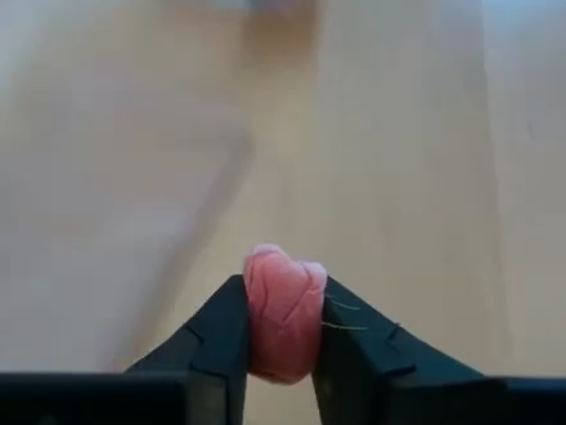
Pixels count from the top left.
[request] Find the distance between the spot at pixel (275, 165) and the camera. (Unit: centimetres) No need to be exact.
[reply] I'd estimate 21 centimeters.
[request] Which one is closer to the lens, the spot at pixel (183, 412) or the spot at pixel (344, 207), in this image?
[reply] The spot at pixel (183, 412) is in front.
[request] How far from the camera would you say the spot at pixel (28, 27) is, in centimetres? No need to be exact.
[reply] 27 centimeters or so.
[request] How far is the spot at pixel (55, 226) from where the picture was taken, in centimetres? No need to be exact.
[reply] Somewhere near 19 centimeters.
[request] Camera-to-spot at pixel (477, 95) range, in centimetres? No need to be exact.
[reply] Maybe 23 centimeters.
